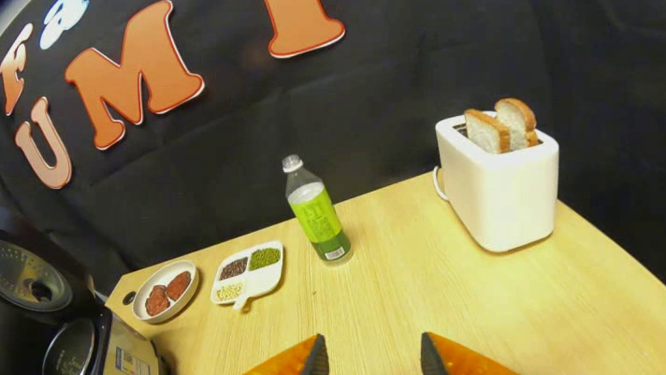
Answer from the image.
Input: Which is closer: the small plate at x=165, y=290, the wooden table at x=562, y=302?
Output: The wooden table.
Input: Which is closer: the green bottle at x=319, y=213, the point at x=442, y=284?
Output: The point at x=442, y=284.
Input: Which is closer: the white toaster at x=502, y=190, the point at x=251, y=130?
Output: The white toaster at x=502, y=190.
